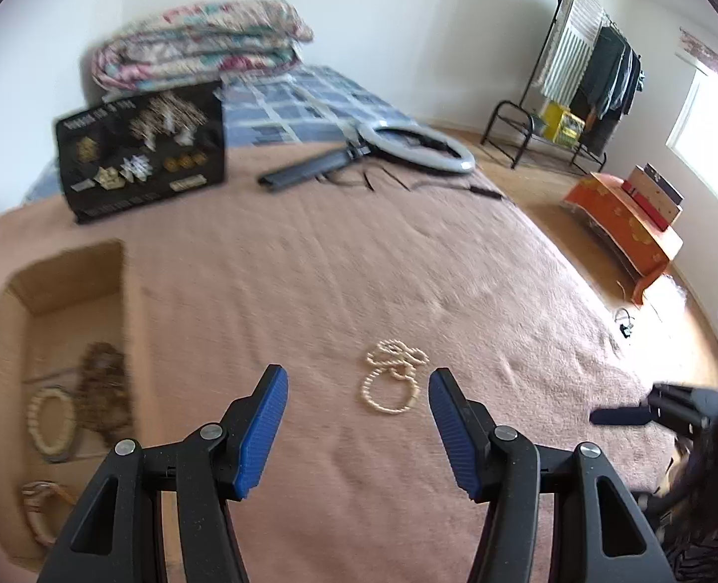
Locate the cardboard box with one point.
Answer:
[64,299]

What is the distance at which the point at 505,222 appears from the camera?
1.514 ft

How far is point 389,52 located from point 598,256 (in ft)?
4.998

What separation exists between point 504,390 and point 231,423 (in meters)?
0.258

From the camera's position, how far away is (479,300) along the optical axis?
0.329 metres

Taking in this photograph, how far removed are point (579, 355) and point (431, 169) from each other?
396mm

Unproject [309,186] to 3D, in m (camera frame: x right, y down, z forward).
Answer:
(-0.068, -0.146, 0.407)

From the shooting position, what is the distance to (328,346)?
25.5 cm

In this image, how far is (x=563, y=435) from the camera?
0.236 m

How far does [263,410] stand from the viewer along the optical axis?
8.7 cm

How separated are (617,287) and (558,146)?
46.33 inches

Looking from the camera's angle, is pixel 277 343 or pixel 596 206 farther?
pixel 596 206

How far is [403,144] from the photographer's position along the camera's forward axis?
0.589 metres

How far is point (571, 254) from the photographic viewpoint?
3.651 ft

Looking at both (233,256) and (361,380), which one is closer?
(361,380)

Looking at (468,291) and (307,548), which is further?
(468,291)

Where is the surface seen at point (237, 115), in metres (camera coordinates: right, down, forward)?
(-0.283, -0.412, 0.590)

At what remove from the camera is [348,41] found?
1154 millimetres

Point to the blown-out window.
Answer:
[708,130]
